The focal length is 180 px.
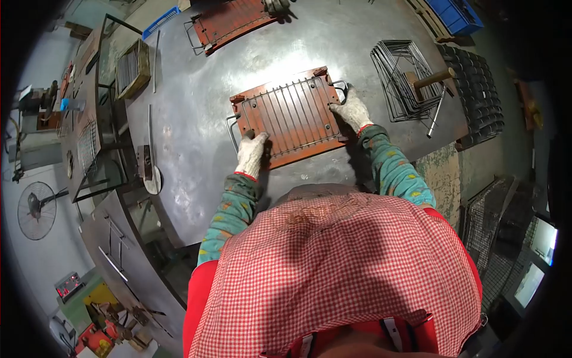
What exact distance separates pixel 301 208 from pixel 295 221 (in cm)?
3.5

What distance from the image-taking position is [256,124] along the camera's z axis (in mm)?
513

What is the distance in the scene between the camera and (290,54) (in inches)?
18.84

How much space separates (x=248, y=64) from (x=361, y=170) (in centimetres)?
48.5

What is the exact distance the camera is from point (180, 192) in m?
0.594

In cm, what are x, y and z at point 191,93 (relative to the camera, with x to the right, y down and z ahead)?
(-31.1, -30.3, 52.3)

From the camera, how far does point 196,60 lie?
1.635 feet

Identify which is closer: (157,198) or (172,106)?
(172,106)

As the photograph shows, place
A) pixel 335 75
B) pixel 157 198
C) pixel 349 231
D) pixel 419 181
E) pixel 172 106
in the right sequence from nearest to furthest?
1. pixel 349 231
2. pixel 419 181
3. pixel 335 75
4. pixel 172 106
5. pixel 157 198

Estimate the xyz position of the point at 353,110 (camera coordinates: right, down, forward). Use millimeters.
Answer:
(176, -177, 405)

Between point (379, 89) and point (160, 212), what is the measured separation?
0.925m

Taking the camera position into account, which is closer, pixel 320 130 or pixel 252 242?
pixel 252 242

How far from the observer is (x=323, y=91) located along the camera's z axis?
0.483 meters

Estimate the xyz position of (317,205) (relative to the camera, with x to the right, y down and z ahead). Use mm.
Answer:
(56, 36, 281)

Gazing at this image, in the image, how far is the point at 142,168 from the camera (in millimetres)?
543

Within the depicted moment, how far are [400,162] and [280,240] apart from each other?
287 mm

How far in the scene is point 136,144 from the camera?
588 mm

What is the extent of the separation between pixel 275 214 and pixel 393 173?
24.4 cm

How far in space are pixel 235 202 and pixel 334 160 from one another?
1.051ft

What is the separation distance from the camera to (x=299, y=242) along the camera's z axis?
21.3 cm

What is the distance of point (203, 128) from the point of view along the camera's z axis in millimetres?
543

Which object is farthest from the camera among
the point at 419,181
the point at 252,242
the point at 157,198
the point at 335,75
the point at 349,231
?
the point at 157,198

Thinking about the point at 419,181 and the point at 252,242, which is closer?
the point at 252,242
